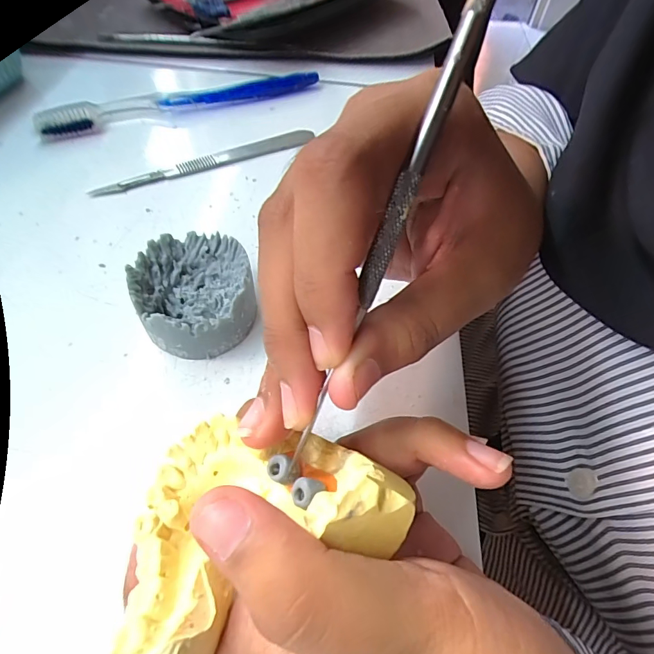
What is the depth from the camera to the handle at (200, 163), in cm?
25.8
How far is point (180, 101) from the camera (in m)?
0.278
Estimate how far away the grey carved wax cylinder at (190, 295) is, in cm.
18.6
